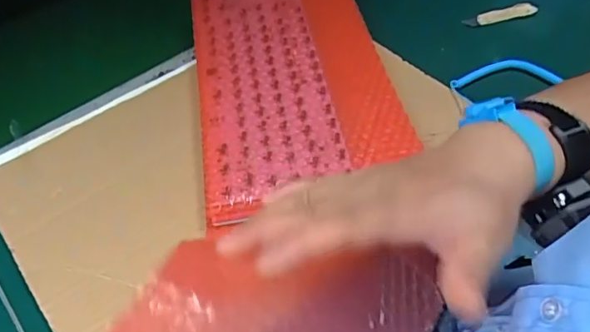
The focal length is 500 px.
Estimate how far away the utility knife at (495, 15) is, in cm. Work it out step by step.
Edges: (463, 22), (537, 7)
Actual size across the view ~ 9.1 cm
Size in pixels = sqrt((537 - 463)**2 + (22 - 7)**2) = 76 px
Depth = focal length * actual size / size in pixels = 500 * 9.1 / 76 = 59.9 cm
